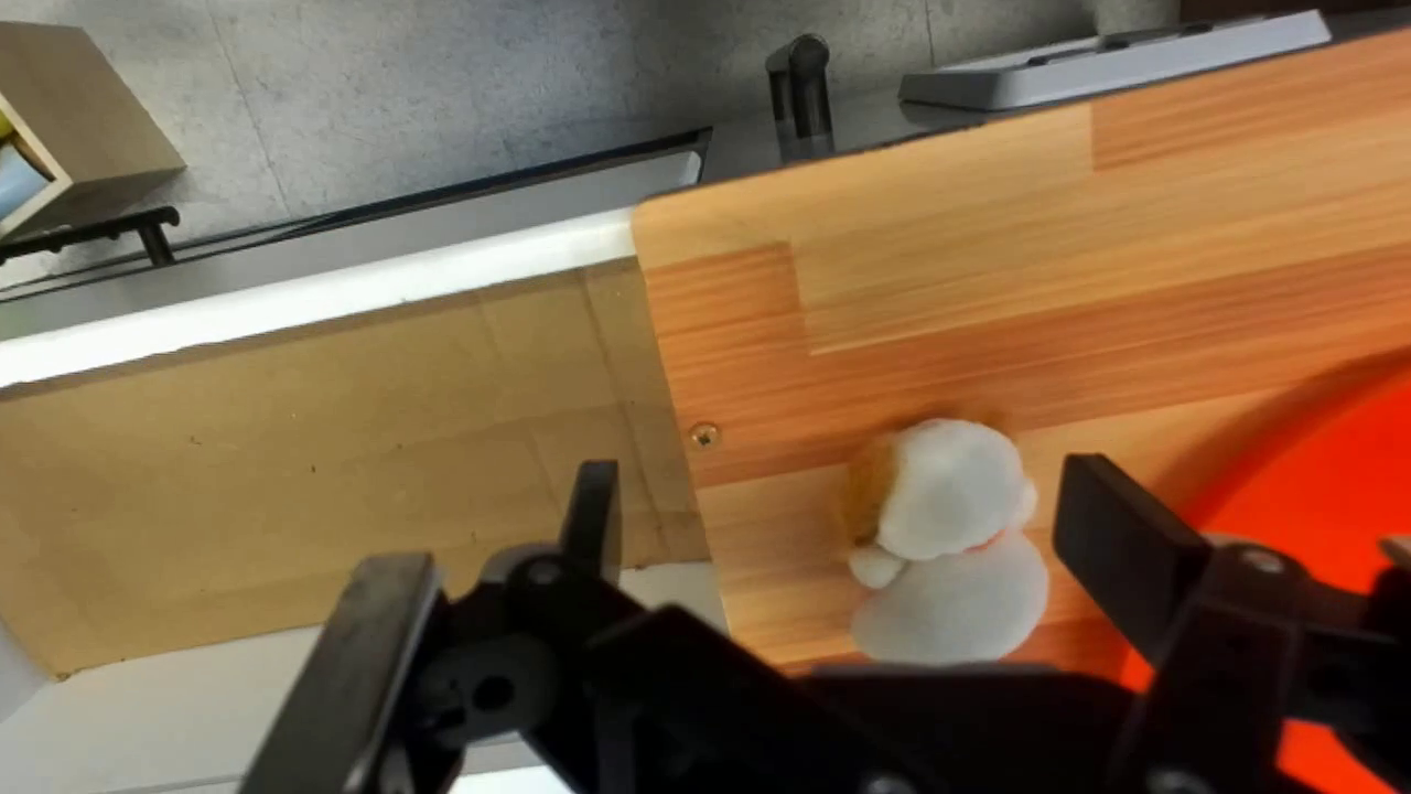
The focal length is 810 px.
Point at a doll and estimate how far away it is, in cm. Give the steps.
Location: (958, 490)
Edge pixels: (853, 545), (1026, 537)
Size in the image = √((1026 - 853)² + (545 - 537)²) = 173 px
True size ≈ 4.4 cm
Distance from the camera = focal length × true size / size in the image = 810 × 4.4 / 173 = 20.6 cm
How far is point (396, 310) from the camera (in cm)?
29.2
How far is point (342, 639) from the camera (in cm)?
9.1
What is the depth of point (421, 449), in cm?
31.9
